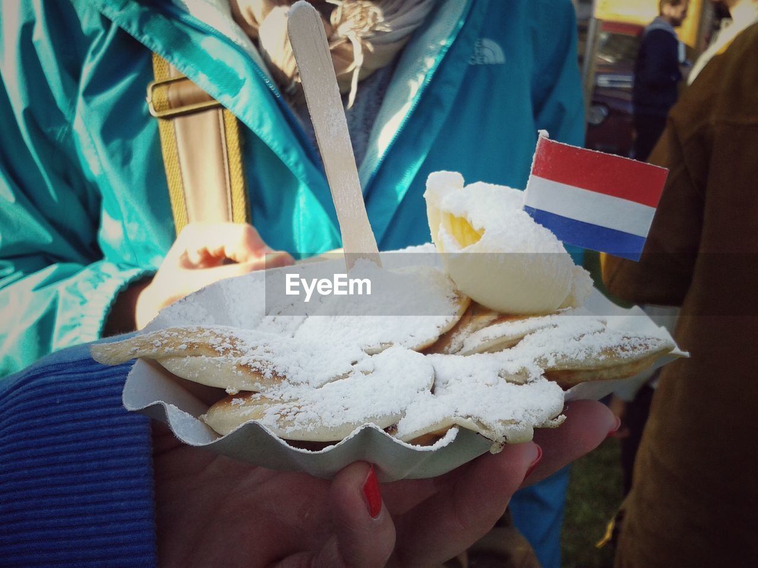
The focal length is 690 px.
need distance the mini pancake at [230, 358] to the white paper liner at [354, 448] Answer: They're about 1.8 inches apart.
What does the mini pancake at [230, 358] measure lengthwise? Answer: 3.1 inches, roughly.
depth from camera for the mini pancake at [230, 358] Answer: 8.2 inches, roughly.
